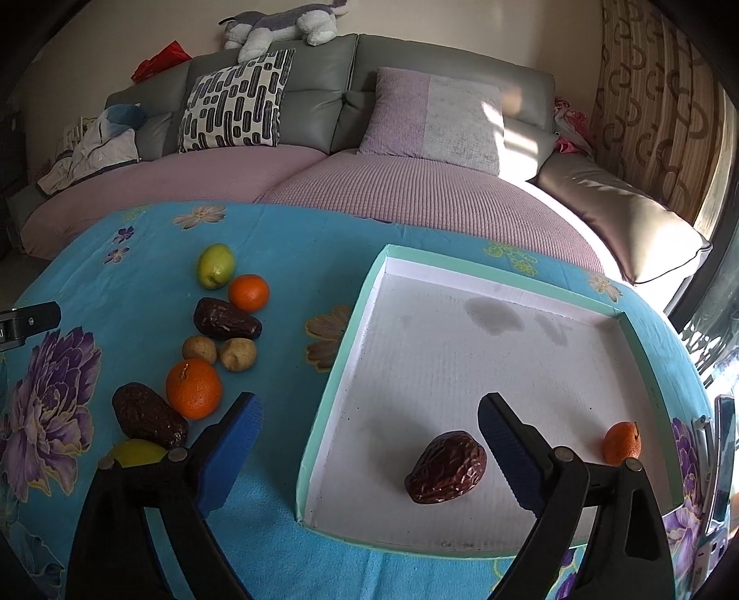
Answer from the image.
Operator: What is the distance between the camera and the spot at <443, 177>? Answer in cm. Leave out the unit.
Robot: 52.8
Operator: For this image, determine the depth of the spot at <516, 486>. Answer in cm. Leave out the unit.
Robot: 7.0
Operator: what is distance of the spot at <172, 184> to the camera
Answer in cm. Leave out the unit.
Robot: 46.9
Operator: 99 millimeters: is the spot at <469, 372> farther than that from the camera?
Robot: Yes
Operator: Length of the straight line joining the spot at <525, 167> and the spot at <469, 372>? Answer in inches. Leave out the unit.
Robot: 34.1
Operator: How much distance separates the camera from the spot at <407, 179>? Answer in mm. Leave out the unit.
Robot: 495
